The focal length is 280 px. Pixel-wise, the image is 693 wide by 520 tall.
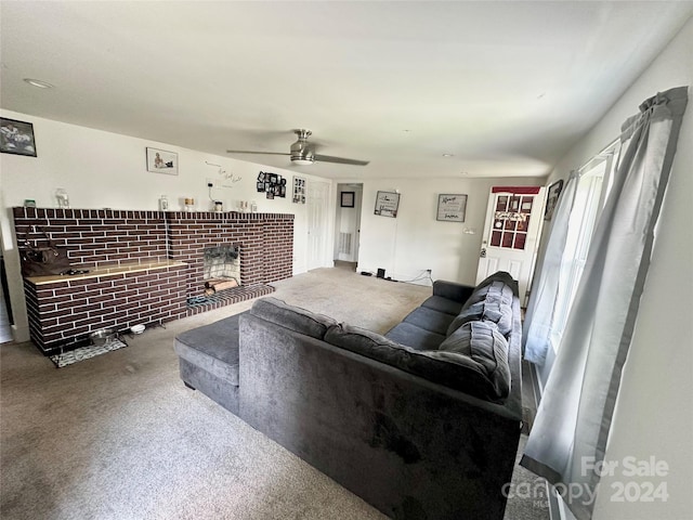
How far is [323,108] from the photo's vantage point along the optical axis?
203 cm

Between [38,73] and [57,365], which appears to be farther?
[57,365]

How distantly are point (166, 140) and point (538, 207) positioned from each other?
205 inches

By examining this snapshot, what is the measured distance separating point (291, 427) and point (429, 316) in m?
1.75

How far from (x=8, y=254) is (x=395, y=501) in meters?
3.78

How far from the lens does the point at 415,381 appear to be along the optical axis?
3.82ft

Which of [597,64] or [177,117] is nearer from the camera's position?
[597,64]

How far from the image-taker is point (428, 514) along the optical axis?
4.00 ft

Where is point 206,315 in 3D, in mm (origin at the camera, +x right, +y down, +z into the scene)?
(-1799, 715, 3576)

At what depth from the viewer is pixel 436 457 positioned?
1153 mm

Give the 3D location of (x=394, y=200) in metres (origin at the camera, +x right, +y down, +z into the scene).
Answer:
(1.04, -1.27, 6.00)

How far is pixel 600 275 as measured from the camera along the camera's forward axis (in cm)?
120

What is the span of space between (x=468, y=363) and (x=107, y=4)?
2.00m

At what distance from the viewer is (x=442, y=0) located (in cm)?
94

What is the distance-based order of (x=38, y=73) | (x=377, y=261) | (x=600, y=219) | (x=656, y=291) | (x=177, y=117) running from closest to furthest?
(x=656, y=291), (x=600, y=219), (x=38, y=73), (x=177, y=117), (x=377, y=261)

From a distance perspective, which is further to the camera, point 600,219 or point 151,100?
point 151,100

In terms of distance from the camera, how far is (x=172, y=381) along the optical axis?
2227mm

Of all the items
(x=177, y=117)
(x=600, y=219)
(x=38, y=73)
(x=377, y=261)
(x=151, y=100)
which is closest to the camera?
(x=600, y=219)

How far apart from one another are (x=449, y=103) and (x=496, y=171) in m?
3.13

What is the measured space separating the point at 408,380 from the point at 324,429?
60cm

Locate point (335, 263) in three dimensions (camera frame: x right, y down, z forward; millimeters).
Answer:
(-297, 99, 7281)

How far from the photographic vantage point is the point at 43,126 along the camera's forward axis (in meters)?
2.62

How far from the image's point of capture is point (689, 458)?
0.67 meters
